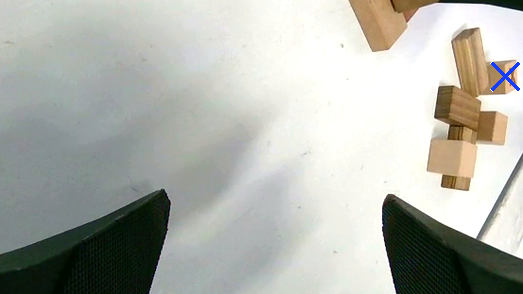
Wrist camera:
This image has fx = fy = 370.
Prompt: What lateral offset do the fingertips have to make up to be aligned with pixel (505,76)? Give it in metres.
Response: 0.216 m to the right, roughly.

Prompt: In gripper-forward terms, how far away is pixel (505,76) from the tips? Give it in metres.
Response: About 0.210 m along the axis.

